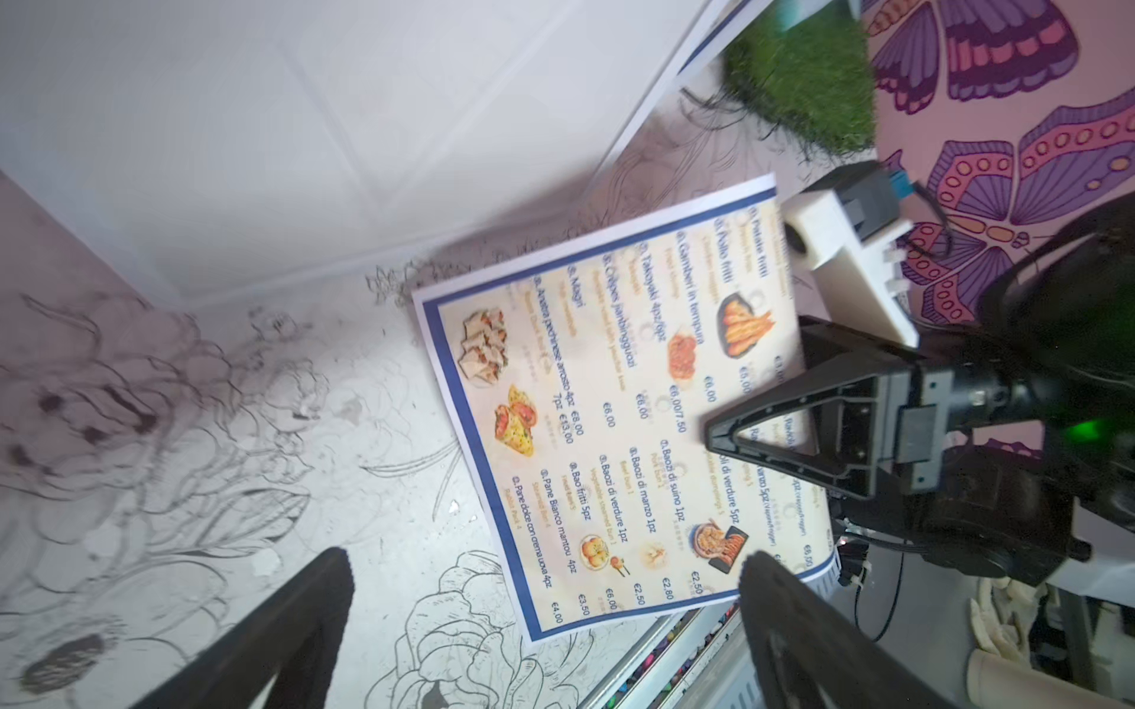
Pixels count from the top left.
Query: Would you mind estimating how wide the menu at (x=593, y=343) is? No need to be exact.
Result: 18 cm
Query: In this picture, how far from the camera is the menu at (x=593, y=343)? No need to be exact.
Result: 21 cm
